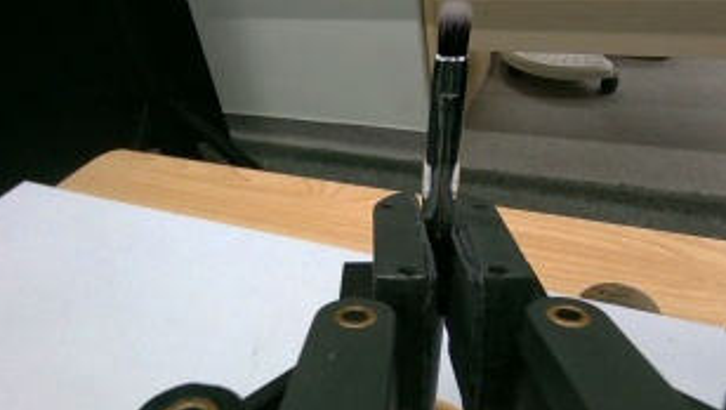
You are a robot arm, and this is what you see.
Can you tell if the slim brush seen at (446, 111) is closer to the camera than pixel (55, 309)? yes
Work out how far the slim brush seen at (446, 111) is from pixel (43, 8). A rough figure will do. Close to 149 cm.
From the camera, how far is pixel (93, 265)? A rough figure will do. Looks like 40 cm.
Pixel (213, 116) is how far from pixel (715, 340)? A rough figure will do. Around 146 cm, point to point.
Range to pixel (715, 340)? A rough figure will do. Pixel (715, 340) sits about 26 cm away.
